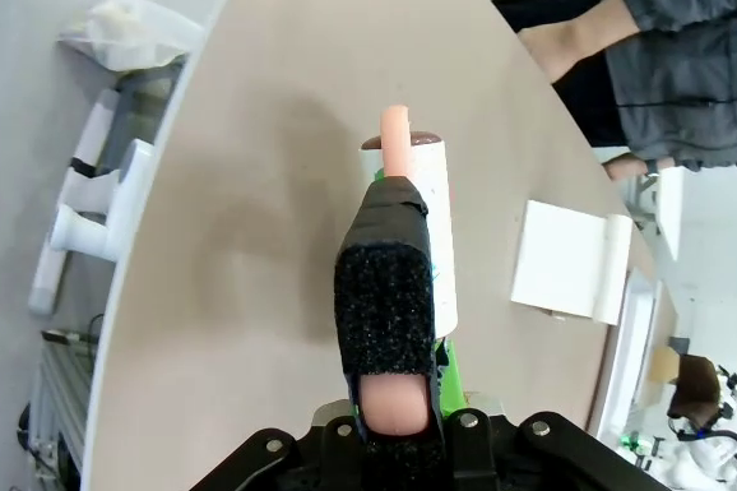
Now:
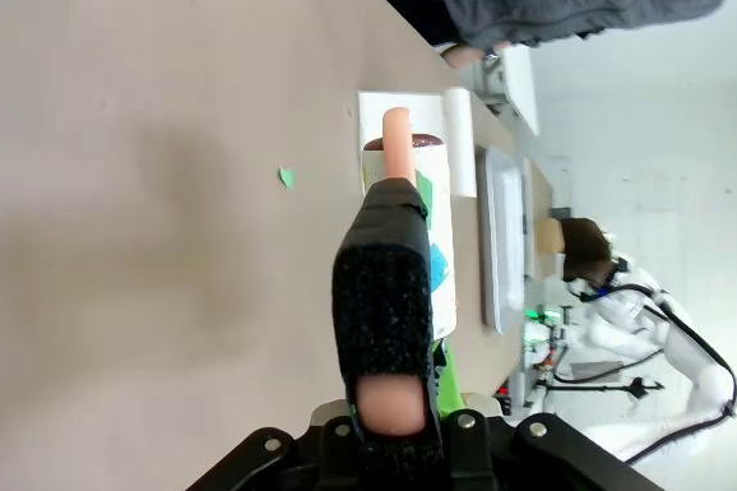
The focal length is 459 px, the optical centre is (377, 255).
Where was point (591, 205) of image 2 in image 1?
[712, 345]
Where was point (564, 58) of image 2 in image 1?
[715, 185]
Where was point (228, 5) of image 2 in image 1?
[427, 88]
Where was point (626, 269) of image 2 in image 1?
[729, 416]
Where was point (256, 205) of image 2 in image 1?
hidden
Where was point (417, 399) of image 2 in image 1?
moved
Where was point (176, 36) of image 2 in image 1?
[375, 109]
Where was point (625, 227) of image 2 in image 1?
out of view
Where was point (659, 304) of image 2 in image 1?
out of view
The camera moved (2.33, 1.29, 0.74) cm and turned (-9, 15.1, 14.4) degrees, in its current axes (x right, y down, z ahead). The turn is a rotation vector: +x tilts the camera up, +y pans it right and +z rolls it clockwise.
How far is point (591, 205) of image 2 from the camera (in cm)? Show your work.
Same point in image 1: (712, 345)
Lens distortion: too large to triangulate
Estimated depth ≈ 395.6 cm
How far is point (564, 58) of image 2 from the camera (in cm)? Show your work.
Same point in image 1: (715, 185)
Lens distortion: too large to triangulate
Estimated depth ≈ 359.8 cm
